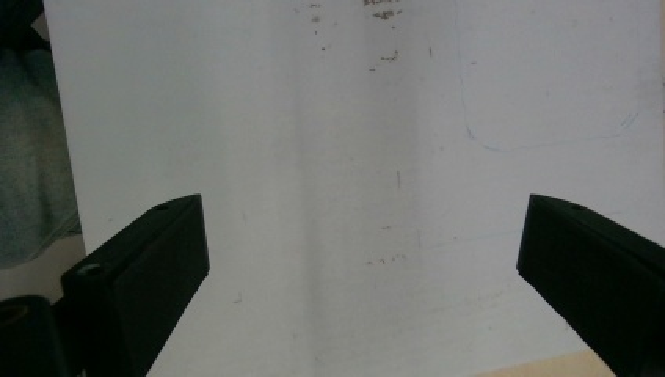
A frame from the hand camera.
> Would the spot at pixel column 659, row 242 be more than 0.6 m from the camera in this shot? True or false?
false
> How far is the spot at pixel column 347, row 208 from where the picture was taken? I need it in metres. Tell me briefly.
0.271 m or so.
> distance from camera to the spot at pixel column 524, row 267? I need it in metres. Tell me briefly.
That's 0.097 m.
